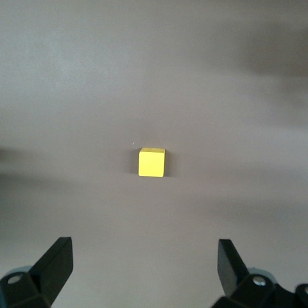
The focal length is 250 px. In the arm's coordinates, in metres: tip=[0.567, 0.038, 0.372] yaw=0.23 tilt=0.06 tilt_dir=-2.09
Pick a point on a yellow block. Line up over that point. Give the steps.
Yellow block: pixel (152, 162)
Going straight down, the gripper lands at: (163, 158)
Offset right in the image ~ -0.024 m
Offset up in the image ~ -0.008 m
Image right, in the arm's axes = (cos(yaw), sin(yaw)) = (cos(0.23), sin(0.23)) = (0.974, 0.228)
Image up, in the arm's axes = (-sin(yaw), cos(yaw)) = (-0.228, 0.974)
Move = offset right * image right + offset up * image up = -0.024 * (0.974, 0.228) + (-0.008) * (-0.228, 0.974) = (-0.022, -0.013) m
New position = tip + move = (0.567, 0.038) + (-0.022, -0.013) = (0.545, 0.025) m
Distance to move = sqrt((-0.022)**2 + (-0.013)**2) = 0.026 m
Lined up to begin with (within 0.02 m)? 0.026 >= 0.02, so no
